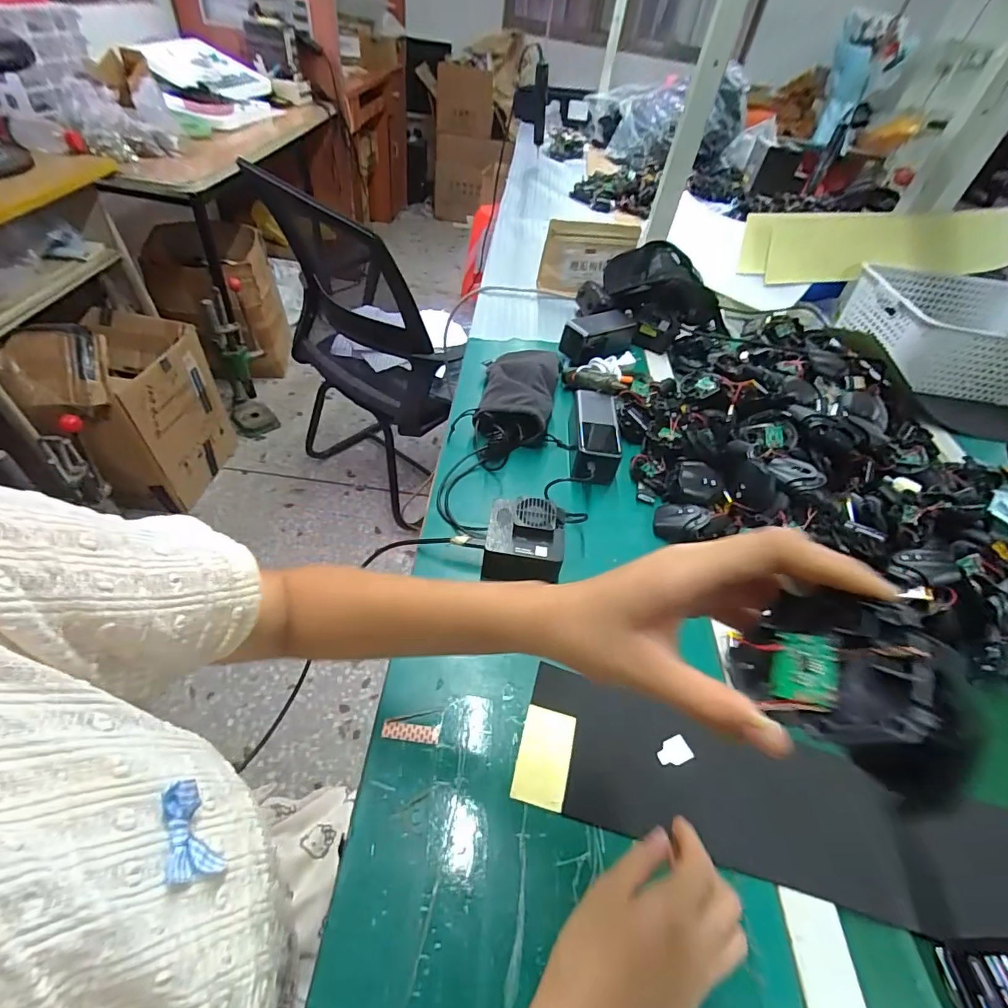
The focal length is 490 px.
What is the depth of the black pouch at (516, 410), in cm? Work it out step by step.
Edges: (529, 350), (496, 469)
Real size ≈ 17.0 cm
Apparent size = sqrt((529 - 496)^2 + (469 - 350)^2) = 123 px
Distance from the camera = focal length * real size / apparent size = 490 * 17.0 / 123 = 67.7 cm
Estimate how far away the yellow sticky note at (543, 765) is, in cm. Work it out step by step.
Edges: (554, 711), (534, 806)
Real size ≈ 7.7 cm
Apparent size = sqrt((554 - 534)^2 + (806 - 711)^2) = 97 px
Distance from the camera = focal length * real size / apparent size = 490 * 7.7 / 97 = 38.9 cm
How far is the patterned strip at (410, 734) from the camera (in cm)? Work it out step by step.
Edges: (381, 729), (439, 736)
Real size ≈ 4.7 cm
Apparent size = sqrt((439 - 381)^2 + (736 - 729)^2) = 58 px
Distance from the camera = focal length * real size / apparent size = 490 * 4.7 / 58 = 39.7 cm
